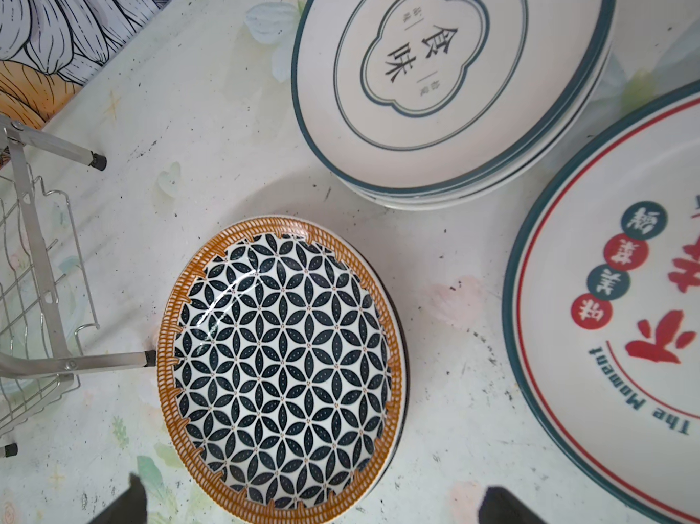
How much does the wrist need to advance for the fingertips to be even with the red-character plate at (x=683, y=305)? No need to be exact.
9 centimetres
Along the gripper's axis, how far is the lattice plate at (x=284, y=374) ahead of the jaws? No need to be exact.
16 centimetres
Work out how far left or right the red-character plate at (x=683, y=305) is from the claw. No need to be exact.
right: 19 centimetres
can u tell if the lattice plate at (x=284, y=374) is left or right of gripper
left
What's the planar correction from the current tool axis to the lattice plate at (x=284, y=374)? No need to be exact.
left: 2 centimetres, down: 8 centimetres
